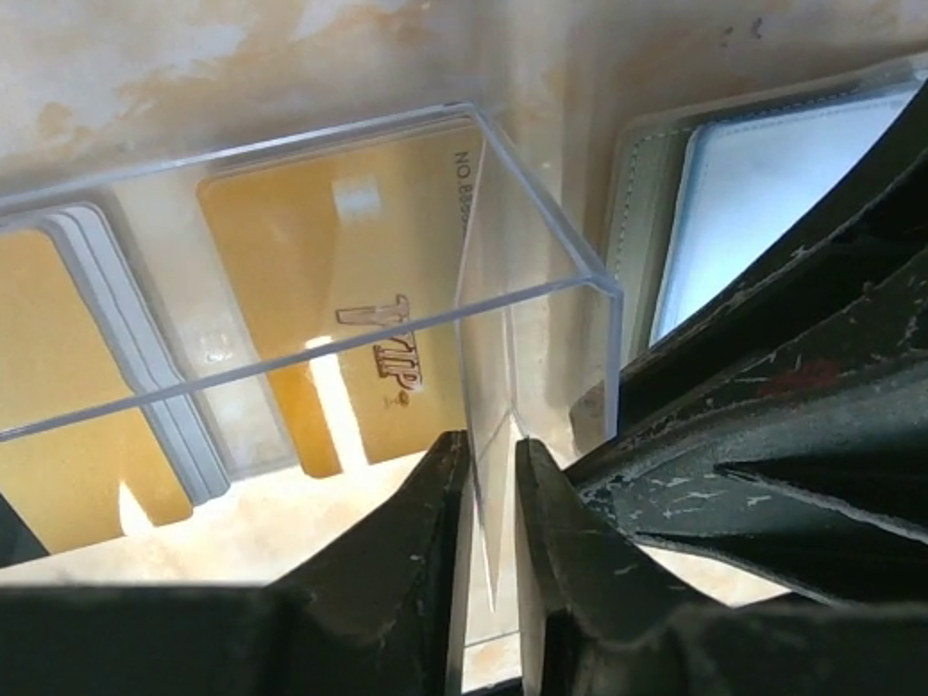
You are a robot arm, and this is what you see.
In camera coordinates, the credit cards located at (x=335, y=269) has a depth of 0.160 m.
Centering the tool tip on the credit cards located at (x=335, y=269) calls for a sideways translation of 0.032 m to the left.
